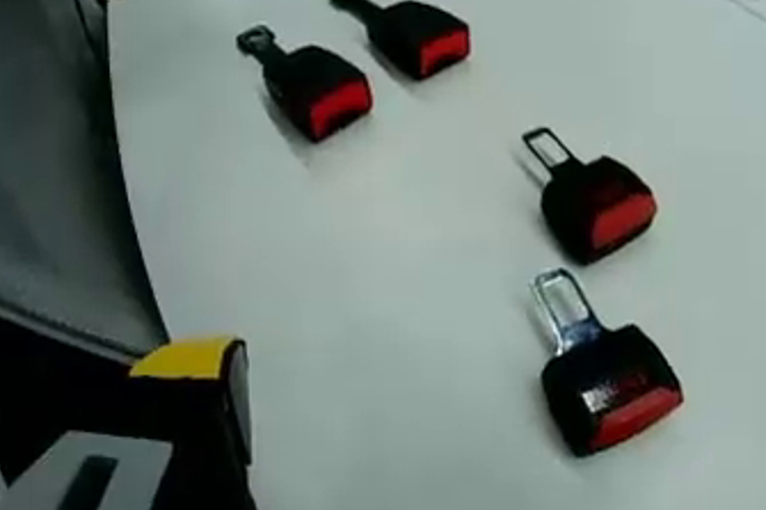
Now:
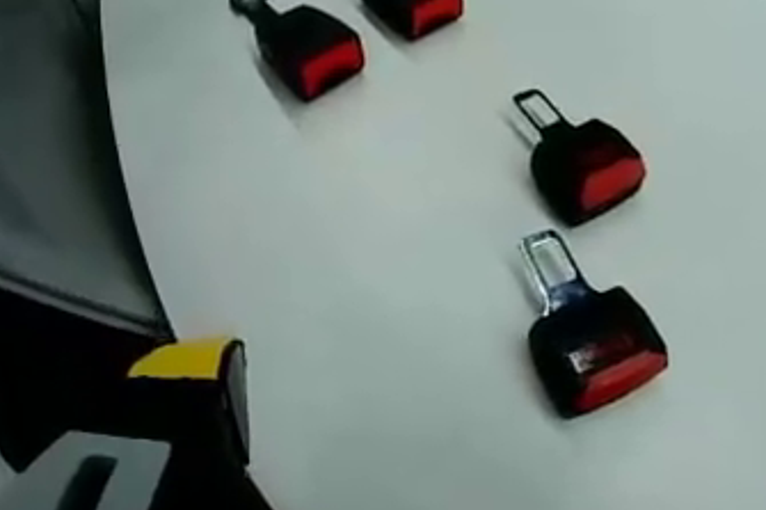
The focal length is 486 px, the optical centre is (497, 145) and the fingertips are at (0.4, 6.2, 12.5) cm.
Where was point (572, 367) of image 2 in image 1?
[586, 406]
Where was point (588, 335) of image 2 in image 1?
[602, 373]
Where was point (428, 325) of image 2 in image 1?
[441, 365]
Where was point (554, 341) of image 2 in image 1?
[568, 381]
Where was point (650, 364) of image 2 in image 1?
[664, 401]
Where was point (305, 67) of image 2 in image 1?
[313, 108]
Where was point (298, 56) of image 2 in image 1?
[306, 96]
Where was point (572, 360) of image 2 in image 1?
[586, 399]
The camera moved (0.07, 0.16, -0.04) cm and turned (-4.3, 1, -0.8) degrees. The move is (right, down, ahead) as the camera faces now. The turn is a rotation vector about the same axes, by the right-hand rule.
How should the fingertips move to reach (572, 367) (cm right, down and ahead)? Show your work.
Same point in image 1: (586, 406)
Lens distortion: too large to triangulate
Depth ≈ 18.4 cm
Right of the camera ≈ 3.1 cm
Down from the camera ≈ 9.1 cm
Offset = (right, down, depth) − fingertips = (3.1, 9.1, 18.4) − (0.4, 6.2, 12.5) = (2.7, 2.9, 5.9) cm
Would closing now pinch that exact spot? no
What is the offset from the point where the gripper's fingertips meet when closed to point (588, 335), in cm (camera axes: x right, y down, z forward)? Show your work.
Same point in image 1: (602, 373)
Lens distortion: too large to triangulate
Depth ≈ 19.4 cm
Right of the camera ≈ 3.9 cm
Down from the camera ≈ 8.1 cm
Offset = (right, down, depth) − fingertips = (3.9, 8.1, 19.4) − (0.4, 6.2, 12.5) = (3.5, 1.9, 6.9) cm
Would closing now pinch that exact spot? no
